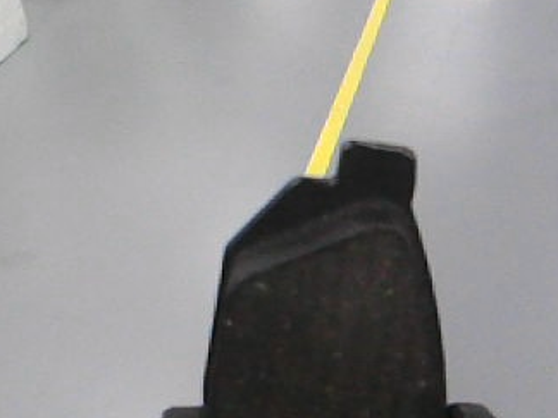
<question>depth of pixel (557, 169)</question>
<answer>I'd say 2.29 m.</answer>
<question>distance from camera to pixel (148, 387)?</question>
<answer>I'd say 1.59 m.</answer>
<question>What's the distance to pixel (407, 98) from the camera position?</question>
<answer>I'd say 2.67 m.</answer>
